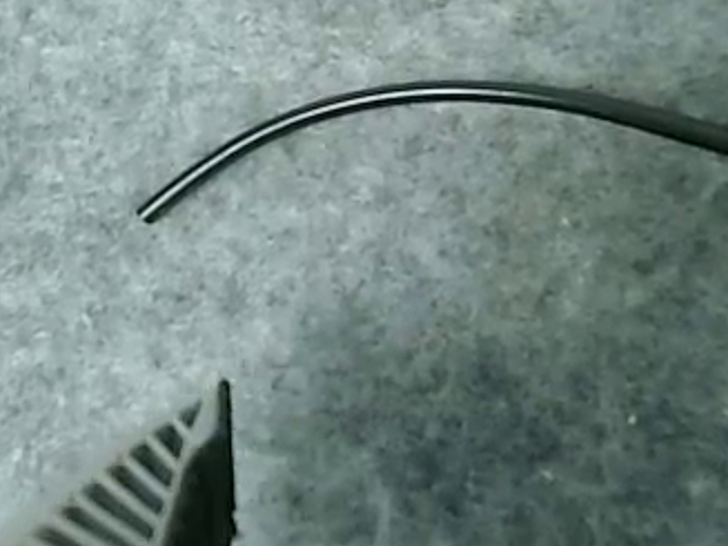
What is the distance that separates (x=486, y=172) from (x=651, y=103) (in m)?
0.028

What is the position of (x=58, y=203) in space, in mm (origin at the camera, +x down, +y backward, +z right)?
(-11, -163, -50)

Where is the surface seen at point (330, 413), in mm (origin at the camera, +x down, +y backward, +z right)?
(21, -151, -5)

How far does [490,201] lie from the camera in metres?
0.157

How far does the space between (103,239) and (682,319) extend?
0.090m

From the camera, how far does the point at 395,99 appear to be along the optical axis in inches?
6.37

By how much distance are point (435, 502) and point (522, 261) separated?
38mm

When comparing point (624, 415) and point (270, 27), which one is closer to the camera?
point (624, 415)

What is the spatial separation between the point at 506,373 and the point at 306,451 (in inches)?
1.26

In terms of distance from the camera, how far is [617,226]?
15.4 centimetres

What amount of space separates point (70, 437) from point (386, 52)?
0.079 m

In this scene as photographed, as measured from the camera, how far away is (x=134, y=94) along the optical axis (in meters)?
0.167

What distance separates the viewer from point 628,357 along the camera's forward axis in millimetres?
149

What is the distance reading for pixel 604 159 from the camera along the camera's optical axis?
15.6 cm

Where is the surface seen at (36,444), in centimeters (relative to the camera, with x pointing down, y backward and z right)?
(2.6, -15.4, -5.0)

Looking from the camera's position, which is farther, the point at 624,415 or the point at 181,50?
the point at 181,50

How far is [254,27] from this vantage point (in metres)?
0.168

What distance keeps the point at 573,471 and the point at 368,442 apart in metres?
0.030

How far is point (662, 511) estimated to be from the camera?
0.143 m

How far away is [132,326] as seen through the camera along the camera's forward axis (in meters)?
0.157
